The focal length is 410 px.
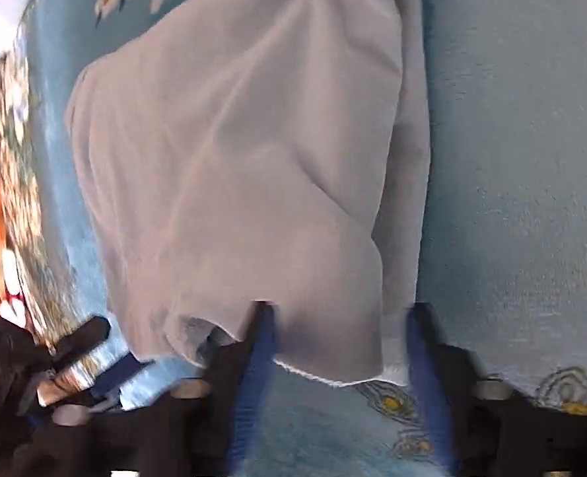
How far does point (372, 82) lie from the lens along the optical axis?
0.393ft

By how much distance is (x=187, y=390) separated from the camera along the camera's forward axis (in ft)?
0.26

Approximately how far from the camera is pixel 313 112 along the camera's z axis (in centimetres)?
12.8

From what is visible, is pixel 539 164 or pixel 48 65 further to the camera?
pixel 48 65

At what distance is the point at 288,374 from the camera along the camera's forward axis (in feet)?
0.74

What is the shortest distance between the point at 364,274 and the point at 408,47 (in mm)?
76

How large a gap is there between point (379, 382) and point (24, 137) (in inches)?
25.59

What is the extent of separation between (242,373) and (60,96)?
437 millimetres

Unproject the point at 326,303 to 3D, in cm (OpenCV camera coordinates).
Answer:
(1.0, 2.0, 12.6)

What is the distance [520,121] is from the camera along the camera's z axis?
11.0 centimetres

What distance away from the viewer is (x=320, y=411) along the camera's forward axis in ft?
0.71

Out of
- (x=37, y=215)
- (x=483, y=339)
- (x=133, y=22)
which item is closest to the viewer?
(x=483, y=339)

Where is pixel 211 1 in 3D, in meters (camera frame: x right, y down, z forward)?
(-0.036, -0.097, 0.146)

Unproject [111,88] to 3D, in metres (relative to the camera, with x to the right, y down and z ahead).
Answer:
(-0.106, -0.082, 0.203)

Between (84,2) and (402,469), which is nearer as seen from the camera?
(402,469)

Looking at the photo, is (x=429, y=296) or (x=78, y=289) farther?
(x=78, y=289)

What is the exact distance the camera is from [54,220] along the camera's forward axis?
0.49 metres

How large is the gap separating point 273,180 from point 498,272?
8.4 centimetres

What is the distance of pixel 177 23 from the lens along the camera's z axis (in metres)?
0.16

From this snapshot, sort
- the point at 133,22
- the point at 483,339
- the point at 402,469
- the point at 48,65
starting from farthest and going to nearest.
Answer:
the point at 48,65
the point at 133,22
the point at 402,469
the point at 483,339

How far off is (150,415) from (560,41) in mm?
145

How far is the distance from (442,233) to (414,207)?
0.01 metres

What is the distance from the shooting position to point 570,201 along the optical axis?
0.10 metres
